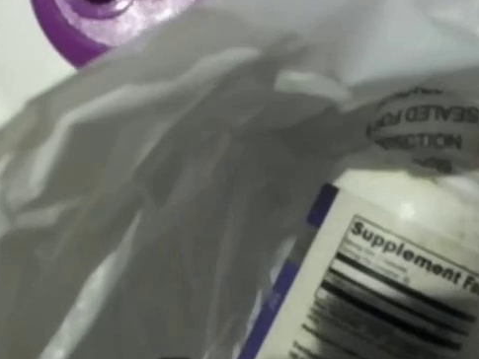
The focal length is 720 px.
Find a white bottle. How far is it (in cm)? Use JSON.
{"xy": [394, 267], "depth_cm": 14.9}
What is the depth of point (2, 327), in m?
0.119
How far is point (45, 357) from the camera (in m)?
0.131
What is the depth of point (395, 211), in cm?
15.0
